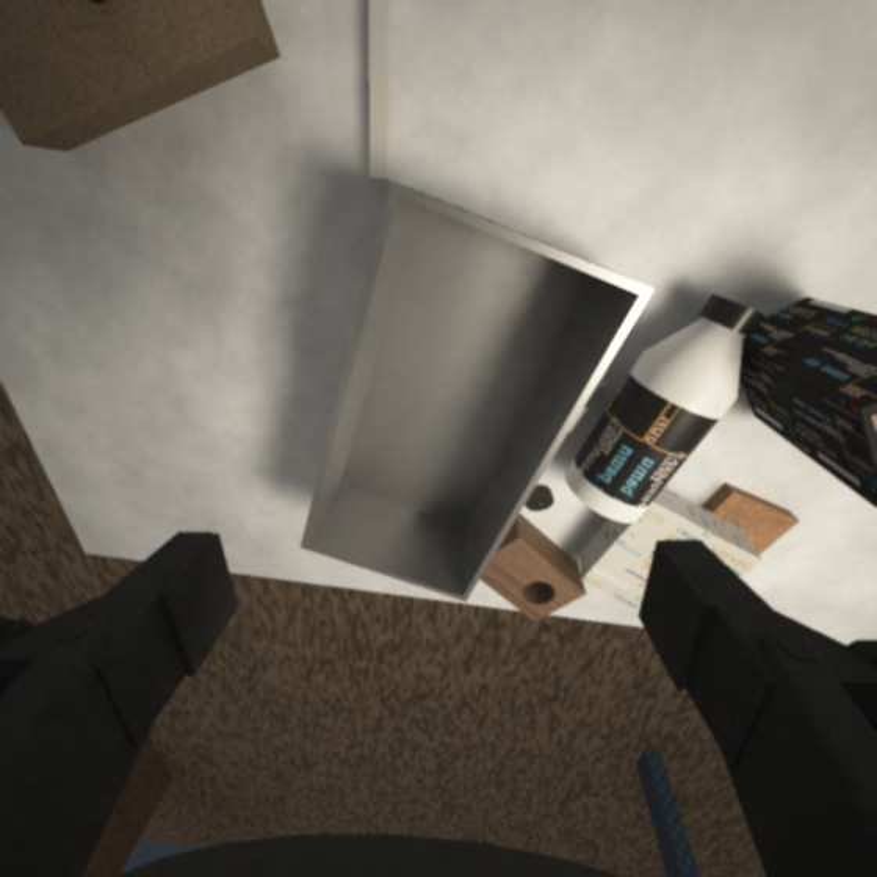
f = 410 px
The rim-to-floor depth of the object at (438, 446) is 7.7 centimetres.
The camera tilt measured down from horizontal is 60 deg.
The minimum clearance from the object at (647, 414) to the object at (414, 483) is 3.9 centimetres.
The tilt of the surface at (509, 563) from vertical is 90 deg.
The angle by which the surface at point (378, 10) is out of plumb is 90 deg.
